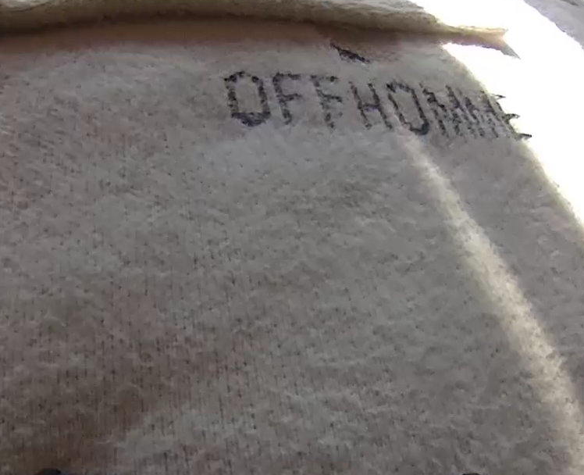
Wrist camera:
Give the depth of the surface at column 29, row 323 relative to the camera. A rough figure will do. I'd say 15cm.
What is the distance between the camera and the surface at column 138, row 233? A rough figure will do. It's roughly 18cm from the lens.
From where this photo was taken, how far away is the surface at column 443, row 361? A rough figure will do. I'd estimate 18cm.
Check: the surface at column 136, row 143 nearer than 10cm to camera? no
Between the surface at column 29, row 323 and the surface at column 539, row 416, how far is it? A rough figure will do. I get 16cm.
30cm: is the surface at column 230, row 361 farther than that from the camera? no
